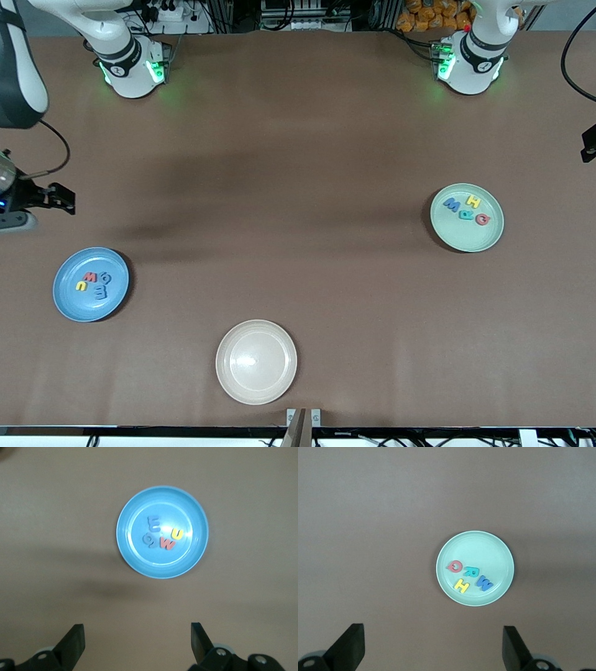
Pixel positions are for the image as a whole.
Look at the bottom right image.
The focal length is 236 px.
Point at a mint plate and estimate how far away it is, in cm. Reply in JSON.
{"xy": [477, 546], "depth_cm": 61.3}
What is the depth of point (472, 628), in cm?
65.5
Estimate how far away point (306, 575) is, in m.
0.654
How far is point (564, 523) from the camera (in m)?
0.597
